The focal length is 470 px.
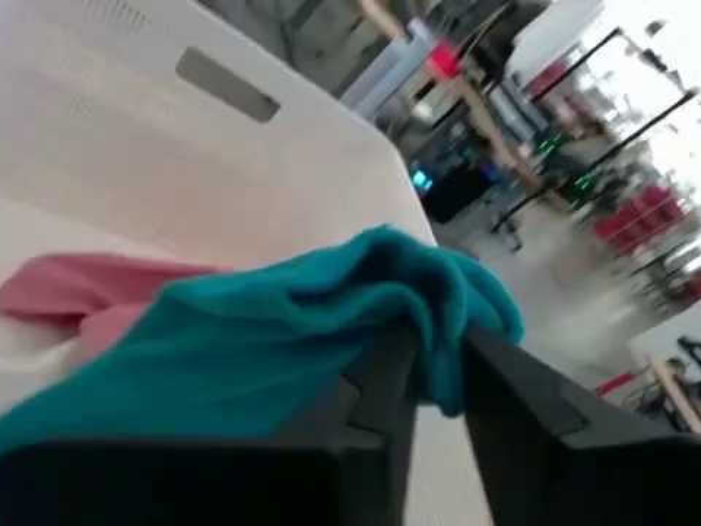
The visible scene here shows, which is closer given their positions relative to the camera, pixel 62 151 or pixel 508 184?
pixel 62 151

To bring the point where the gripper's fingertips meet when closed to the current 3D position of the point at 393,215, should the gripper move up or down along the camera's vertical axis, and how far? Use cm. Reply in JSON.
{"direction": "up", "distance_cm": 5.7}

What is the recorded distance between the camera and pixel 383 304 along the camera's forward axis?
0.333 feet

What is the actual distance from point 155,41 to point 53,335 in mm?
206

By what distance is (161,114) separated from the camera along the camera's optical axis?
0.364 m

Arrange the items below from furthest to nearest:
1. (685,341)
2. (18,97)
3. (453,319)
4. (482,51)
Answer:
(482,51) > (685,341) > (18,97) > (453,319)

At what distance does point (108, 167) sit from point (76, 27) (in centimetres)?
10.5

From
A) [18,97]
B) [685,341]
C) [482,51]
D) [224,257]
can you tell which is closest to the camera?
[18,97]

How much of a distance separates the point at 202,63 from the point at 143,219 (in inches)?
5.96

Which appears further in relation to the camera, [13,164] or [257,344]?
[13,164]

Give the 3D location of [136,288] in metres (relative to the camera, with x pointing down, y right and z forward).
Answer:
(0.017, -0.142, 0.325)

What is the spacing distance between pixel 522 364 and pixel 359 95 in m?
2.305

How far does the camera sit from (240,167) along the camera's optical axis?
40.8 cm

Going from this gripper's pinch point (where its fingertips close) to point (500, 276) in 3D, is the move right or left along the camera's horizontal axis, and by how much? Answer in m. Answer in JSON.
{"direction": "right", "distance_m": 1.162}

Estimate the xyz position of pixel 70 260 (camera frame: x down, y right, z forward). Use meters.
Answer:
(-0.001, -0.180, 0.317)

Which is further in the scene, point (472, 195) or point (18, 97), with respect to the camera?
point (472, 195)

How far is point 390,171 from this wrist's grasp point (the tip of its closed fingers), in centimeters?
31.2

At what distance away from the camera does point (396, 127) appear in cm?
357.5

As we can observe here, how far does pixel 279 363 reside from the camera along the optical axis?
106 mm

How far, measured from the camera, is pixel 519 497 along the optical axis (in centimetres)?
6.6

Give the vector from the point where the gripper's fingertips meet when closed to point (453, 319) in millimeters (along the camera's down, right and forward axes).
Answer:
(-6, 4, -9)

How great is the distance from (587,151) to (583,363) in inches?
71.46

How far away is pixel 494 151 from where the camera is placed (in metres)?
3.014

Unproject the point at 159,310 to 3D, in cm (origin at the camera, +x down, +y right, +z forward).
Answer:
(1.1, -4.6, 11.7)

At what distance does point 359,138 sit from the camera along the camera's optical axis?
40.8cm

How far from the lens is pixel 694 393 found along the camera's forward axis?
8.058 ft

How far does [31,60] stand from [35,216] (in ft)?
0.396
